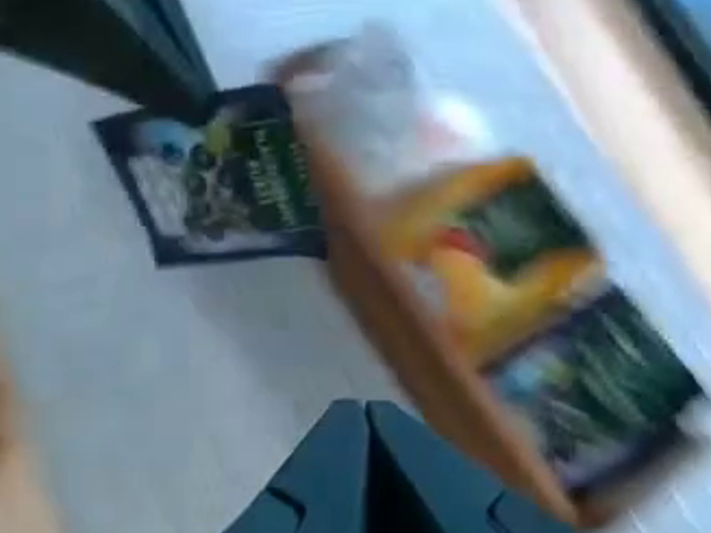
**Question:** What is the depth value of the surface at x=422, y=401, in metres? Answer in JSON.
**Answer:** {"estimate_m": 0.323}

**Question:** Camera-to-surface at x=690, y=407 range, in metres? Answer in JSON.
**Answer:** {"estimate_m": 0.300}

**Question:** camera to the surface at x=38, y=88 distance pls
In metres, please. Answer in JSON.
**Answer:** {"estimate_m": 0.347}

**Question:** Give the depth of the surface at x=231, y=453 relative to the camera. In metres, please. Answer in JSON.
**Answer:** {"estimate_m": 0.292}

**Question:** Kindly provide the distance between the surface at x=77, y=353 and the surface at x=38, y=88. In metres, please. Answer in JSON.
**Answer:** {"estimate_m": 0.143}

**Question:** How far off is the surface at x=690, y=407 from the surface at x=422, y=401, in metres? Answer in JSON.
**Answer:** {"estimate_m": 0.111}

